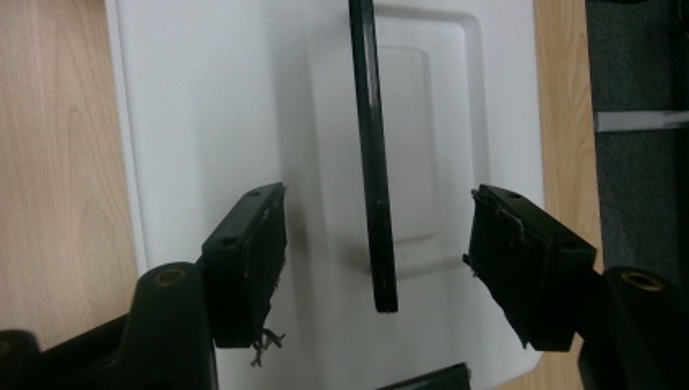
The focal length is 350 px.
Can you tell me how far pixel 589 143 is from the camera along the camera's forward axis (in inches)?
15.12

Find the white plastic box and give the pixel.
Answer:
(203,104)

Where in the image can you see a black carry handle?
(372, 153)

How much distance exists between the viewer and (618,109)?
125.0 cm

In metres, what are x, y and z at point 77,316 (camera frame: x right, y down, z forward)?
(-0.176, 0.080, 0.231)

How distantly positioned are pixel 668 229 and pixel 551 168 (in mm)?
1458

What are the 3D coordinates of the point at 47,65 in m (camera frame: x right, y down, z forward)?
(-0.187, -0.081, 0.221)

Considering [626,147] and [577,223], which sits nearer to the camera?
[577,223]

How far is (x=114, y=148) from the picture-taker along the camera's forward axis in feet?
0.771

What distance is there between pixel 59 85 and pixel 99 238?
0.331 feet

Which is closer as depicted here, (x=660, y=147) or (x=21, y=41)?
(x=21, y=41)

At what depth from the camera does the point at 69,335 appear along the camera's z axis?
230 mm

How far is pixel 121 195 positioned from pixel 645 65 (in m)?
1.703

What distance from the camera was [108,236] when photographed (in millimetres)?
235

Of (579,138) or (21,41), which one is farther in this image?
(579,138)

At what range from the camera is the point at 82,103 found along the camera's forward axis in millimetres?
228

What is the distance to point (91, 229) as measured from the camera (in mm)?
232

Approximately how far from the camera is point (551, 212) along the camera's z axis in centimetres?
36.8

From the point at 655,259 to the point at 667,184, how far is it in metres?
0.292
